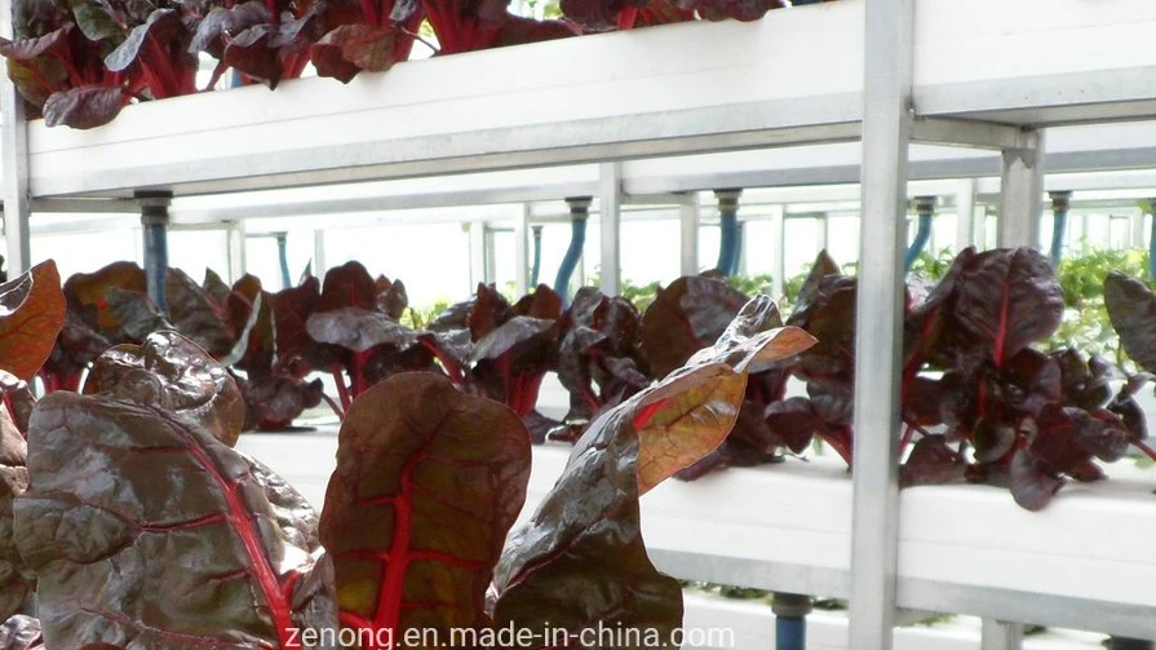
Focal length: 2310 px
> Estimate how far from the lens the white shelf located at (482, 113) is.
3.11m.
